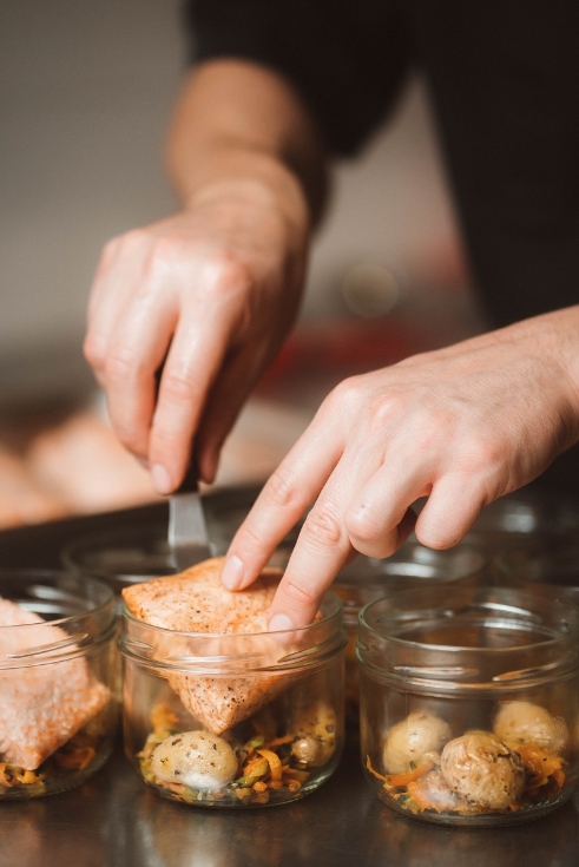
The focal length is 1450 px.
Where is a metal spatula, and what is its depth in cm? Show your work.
Pixel: (188, 524)
Edge pixels: (188, 567), (192, 462)
Span in the image = sqrt((192 - 188)^2 + (567 - 462)^2) = 105 px
Real span ≈ 4.9 cm
Distance from the camera = focal length * real span / span in the image = 1450 * 4.9 / 105 = 67.7 cm
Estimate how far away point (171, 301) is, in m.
0.68
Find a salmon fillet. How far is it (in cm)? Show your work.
Pixel: (212, 618)
Edge pixels: (179, 573), (250, 715)
Span in the image = sqrt((250 - 179)^2 + (715 - 573)^2) = 159 px
Real span ≈ 6.5 cm
Distance from the camera = focal length * real span / span in the image = 1450 * 6.5 / 159 = 59.3 cm
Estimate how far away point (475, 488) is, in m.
0.56
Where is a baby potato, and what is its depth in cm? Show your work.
Pixel: (482, 770)
Edge pixels: (446, 744), (519, 795)
Span in the image = sqrt((519 - 446)^2 + (795 - 744)^2) = 89 px
Real span ≈ 3.4 cm
Distance from the camera = focal length * real span / span in the image = 1450 * 3.4 / 89 = 55.4 cm
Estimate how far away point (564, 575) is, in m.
0.69
